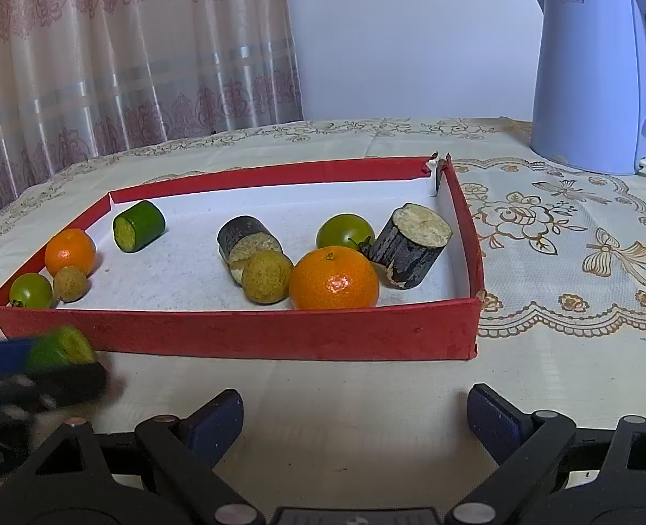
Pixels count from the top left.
Input: What's the camera depth reading for the green tomato at pixel (30, 290)? Tell me briefly.
Output: About 230 millimeters.
Input: Would the blue kettle at pixel (601, 78) be farther from the viewpoint than the bigger orange at pixel (334, 279)? Answer yes or no.
Output: yes
Input: Which is the more faraway one, the small brown fruit at pixel (70, 284) or the yellowish round fruit at pixel (267, 276)? Answer in a sentence.
Output: The small brown fruit lies farther out.
Input: how far is it pixel (291, 55) to the small brown fruit at pixel (70, 284)
Tell me briefly.
Output: Approximately 1244 millimeters.
Input: Say the depth of the cream tablecloth at pixel (604, 328). Tell me briefly.
Output: Somewhere near 173 millimeters.
Input: Tell me the depth offset from pixel (358, 132) to pixel (362, 59). Answer in a sentence.
Output: Depth difference is 586 millimeters.
Input: What distance separates pixel (362, 59) from the bigger orange at pixel (334, 279)? Answer in a sentence.
Output: They're about 1138 millimeters apart.
Input: Depth check: is pixel (367, 64) in front of pixel (247, 373) from the camera's point of view? Answer yes or no.
Output: no
